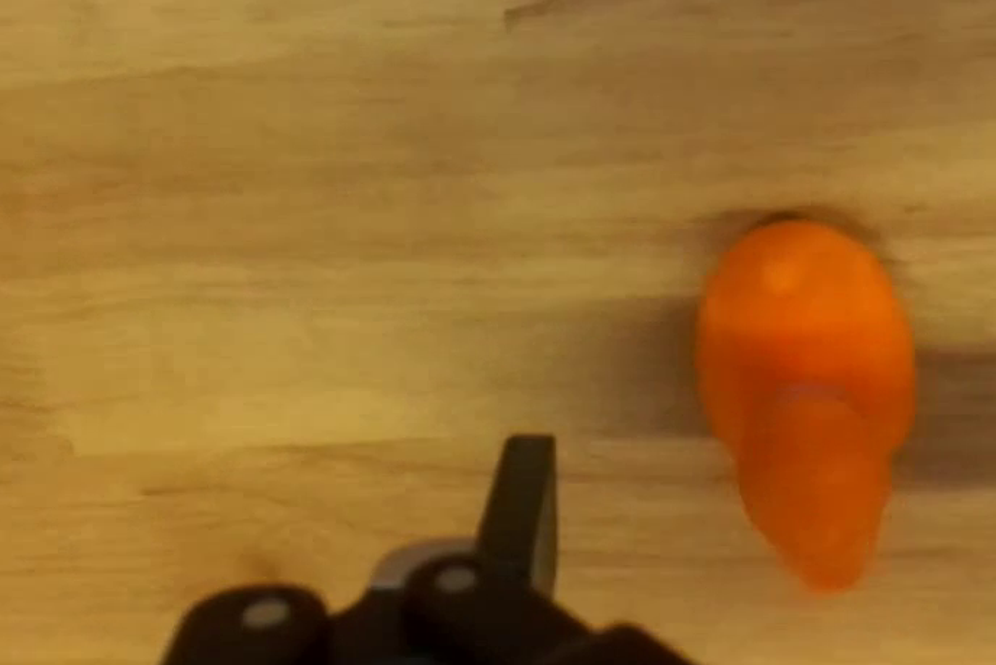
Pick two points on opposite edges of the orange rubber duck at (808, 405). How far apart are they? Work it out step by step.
Actual size ≈ 3.6 cm
Opposite edges: (702, 405), (915, 405)
Size in pixels = 915 − 702 = 213 px
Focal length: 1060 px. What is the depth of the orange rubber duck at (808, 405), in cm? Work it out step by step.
Depth = focal length × actual size / size in pixels = 1060 × 3.6 / 213 = 17.9 cm
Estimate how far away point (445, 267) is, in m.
0.198
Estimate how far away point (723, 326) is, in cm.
17.8
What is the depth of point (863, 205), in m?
0.184
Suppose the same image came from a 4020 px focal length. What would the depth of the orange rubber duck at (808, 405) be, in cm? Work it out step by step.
Depth = focal length × actual size / size in pixels = 4020 × 3.6 / 213 = 67.9 cm
